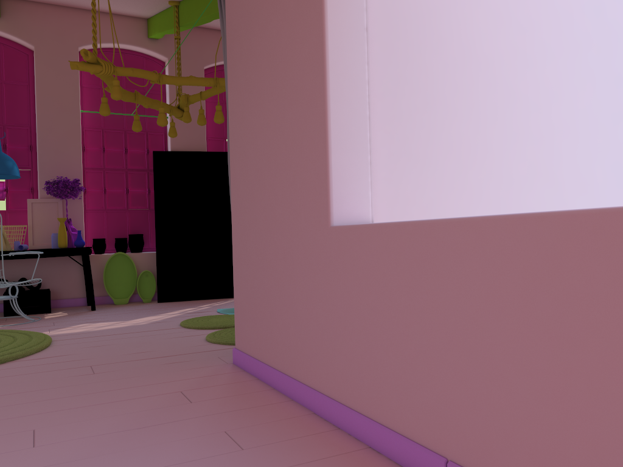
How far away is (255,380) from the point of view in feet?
10.9

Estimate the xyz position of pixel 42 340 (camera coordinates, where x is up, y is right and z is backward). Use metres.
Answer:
(-0.86, -2.31, -4.64)

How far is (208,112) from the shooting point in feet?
28.0

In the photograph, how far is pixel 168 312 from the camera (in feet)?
21.6

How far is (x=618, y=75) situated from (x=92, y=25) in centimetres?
419

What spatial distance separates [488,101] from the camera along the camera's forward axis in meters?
3.08

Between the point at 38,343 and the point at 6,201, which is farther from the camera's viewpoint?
the point at 6,201

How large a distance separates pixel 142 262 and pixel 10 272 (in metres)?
1.69

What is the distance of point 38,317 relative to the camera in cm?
640

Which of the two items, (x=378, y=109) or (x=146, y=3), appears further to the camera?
(x=146, y=3)

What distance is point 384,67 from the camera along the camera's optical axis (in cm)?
275

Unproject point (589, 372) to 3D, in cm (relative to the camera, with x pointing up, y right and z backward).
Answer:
(-33, 70, -135)

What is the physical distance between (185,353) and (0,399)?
135cm

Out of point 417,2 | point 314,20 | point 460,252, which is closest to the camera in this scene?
point 460,252

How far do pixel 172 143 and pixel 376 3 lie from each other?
19.2 feet

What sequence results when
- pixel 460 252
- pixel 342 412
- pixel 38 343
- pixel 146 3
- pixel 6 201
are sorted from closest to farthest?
pixel 460 252 < pixel 342 412 < pixel 38 343 < pixel 146 3 < pixel 6 201

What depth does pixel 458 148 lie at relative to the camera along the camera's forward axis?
2977mm

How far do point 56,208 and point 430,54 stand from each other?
237 inches

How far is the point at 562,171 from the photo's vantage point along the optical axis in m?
3.36

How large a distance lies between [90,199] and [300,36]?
592cm

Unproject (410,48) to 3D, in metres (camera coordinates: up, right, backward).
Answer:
(1.00, 0.52, -2.83)

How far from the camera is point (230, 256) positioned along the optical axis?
7985mm

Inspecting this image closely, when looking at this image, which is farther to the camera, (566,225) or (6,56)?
(6,56)
